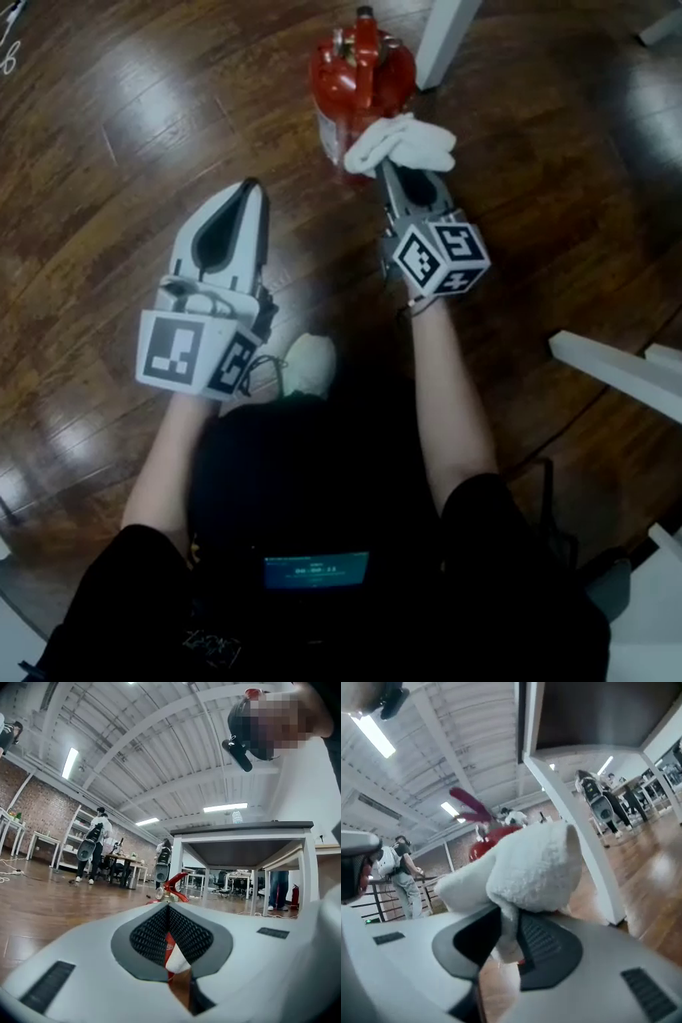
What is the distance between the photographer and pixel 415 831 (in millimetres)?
3412

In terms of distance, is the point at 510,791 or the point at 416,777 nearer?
the point at 416,777

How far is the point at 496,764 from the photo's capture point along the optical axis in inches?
99.79

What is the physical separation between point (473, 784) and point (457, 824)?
1.747 m

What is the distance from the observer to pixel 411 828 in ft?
10.485

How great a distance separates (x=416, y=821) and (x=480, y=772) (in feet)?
7.969

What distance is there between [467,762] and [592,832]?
10.121ft

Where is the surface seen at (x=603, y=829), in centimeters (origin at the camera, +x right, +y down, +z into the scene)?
(393.0, -91.2, 397.4)

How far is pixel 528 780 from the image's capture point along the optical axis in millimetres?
3532

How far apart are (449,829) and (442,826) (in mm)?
496

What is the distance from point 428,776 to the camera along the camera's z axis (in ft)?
6.455

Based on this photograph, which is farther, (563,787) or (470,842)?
(470,842)

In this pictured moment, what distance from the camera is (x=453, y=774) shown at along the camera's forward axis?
2.292m

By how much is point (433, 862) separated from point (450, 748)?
13.649ft

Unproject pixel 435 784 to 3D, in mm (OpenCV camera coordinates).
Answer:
(-1971, -1730, 2279)

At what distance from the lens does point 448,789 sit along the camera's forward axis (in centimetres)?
265.1

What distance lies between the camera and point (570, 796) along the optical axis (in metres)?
0.302

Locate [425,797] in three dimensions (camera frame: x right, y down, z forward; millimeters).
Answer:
(-2400, -1513, 2470)

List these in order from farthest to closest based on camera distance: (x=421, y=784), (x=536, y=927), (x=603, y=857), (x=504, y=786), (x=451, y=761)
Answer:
(x=504, y=786)
(x=421, y=784)
(x=451, y=761)
(x=603, y=857)
(x=536, y=927)

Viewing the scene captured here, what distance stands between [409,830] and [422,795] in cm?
171.3

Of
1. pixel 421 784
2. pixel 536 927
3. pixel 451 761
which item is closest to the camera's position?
pixel 536 927

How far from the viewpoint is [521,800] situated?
4.194 m
